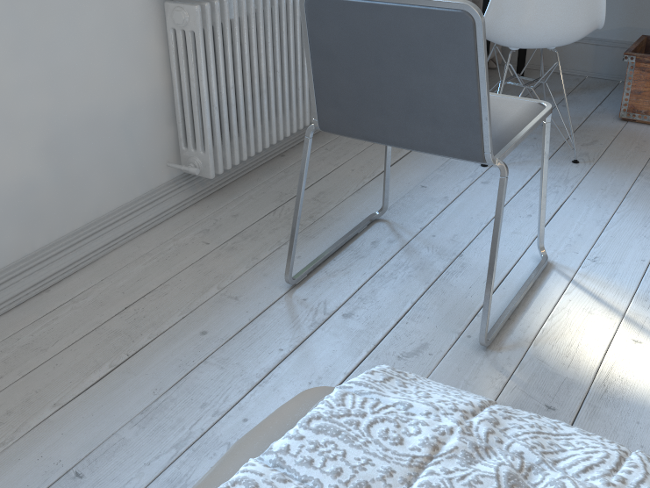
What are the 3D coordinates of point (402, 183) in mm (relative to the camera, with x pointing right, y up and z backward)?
(267, 211, -2692)

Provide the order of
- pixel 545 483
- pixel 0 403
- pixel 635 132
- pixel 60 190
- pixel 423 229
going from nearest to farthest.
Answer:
pixel 545 483, pixel 0 403, pixel 60 190, pixel 423 229, pixel 635 132

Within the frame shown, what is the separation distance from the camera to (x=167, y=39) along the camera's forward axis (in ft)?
7.69

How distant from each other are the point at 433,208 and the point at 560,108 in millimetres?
1184

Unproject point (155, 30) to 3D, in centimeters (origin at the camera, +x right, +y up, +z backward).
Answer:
(-50, 64, -230)

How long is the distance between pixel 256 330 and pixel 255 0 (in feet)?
3.70

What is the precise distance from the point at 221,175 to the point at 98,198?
0.53 m

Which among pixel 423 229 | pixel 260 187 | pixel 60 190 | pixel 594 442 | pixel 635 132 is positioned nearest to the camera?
pixel 594 442

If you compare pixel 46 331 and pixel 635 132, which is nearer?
pixel 46 331

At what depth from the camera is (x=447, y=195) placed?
2.59 metres

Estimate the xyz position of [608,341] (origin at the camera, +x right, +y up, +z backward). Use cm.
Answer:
(67, -23, -186)

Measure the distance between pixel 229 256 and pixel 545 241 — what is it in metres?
0.93

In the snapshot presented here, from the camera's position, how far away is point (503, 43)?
265 cm

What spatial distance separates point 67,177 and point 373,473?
1.69m

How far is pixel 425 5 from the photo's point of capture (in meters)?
1.53

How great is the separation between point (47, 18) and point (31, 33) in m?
0.06

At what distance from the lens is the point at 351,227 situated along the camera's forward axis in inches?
94.4

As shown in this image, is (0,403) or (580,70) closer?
(0,403)

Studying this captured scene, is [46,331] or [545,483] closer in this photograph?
[545,483]

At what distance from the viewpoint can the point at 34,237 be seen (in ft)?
6.88

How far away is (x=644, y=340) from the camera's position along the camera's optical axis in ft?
6.11

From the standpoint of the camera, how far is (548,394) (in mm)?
1693

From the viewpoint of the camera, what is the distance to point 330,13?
1661 millimetres
